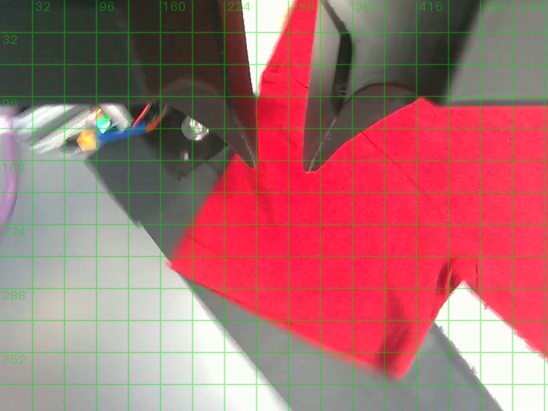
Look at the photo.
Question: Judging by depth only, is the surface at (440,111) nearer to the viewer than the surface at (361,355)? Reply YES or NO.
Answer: NO.

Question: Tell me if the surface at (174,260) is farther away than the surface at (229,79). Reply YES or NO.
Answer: YES.

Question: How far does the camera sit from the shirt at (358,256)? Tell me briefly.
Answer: Relative to the camera, the shirt at (358,256) sits at a depth of 0.244 m.

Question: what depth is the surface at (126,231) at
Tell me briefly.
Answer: From the lens, the surface at (126,231) is about 0.239 m away.

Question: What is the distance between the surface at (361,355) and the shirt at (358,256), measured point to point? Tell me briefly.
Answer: As the crow flies, the surface at (361,355) to the shirt at (358,256) is 0.068 m.

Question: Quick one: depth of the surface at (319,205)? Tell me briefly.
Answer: The surface at (319,205) is at a depth of 0.249 m.

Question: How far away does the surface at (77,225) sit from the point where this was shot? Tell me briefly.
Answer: The camera is separated from the surface at (77,225) by 0.238 m.

